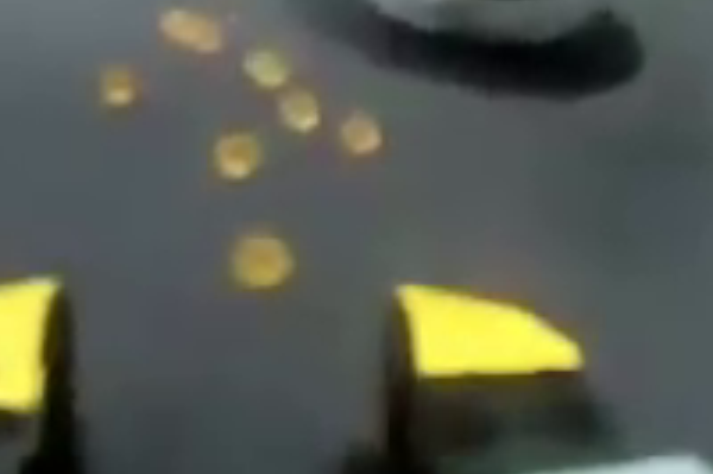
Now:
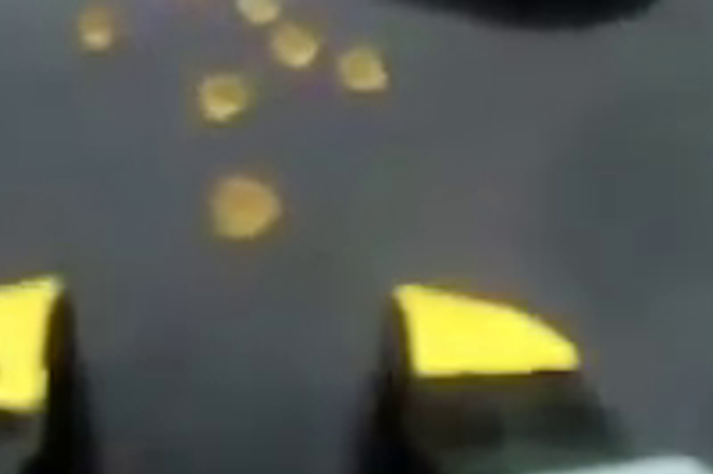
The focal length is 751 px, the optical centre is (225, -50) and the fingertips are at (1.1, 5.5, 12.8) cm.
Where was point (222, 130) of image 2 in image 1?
[235, 186]
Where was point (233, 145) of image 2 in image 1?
[245, 201]
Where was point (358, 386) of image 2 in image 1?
[362, 407]
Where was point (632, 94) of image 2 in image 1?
[614, 162]
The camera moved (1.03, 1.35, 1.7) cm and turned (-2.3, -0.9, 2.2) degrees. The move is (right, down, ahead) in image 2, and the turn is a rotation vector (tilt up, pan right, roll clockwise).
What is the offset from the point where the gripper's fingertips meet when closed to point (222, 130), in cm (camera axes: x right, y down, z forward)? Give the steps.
In image 1: (235, 186)
Lens distortion: small
With the camera's turn undone = (235, 186) rotated by (2.3, 0.9, -2.2) degrees = (255, 153)
Shift in x = 255 - 222 = 33 px
Pixels from centre = 255 - 225 = 30 px
Depth = (focal length · move right - pixels from centre · move ahead) / shift = (751 · 1.03 - 30 · 1.7) / 33 = (773.53 - 51) / 33 = 722.53 / 33 = 21.9 cm
Right of the camera ≈ -0.1 cm
Down from the camera ≈ 5.4 cm
From the fingertips = (right, down, depth) - fingertips = (-0.1, 5.4, 21.9) - (1.1, 5.5, 12.8) = (-1.2, -0.1, 9.1) cm
Is that point where the fingertips would close? no
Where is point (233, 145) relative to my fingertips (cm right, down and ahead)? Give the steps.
In image 1: (245, 201)
Lens distortion: small
With the camera's turn undone = (245, 201) rotated by (2.3, 0.9, -2.2) degrees = (265, 167)
Shift in x = 265 - 233 = 32 px
Pixels from centre = 265 - 225 = 40 px
Depth = (focal length · move right - pixels from centre · move ahead) / shift = (751 · 1.03 - 40 · 1.7) / 32 = (773.53 - 68) / 32 = 705.53 / 32 = 22.0 cm
Right of the camera ≈ 0.3 cm
Down from the camera ≈ 5.9 cm
From the fingertips = (right, down, depth) - fingertips = (0.3, 5.9, 22.0) - (1.1, 5.5, 12.8) = (-0.8, 0.4, 9.2) cm
Is that point where the fingertips would close? no
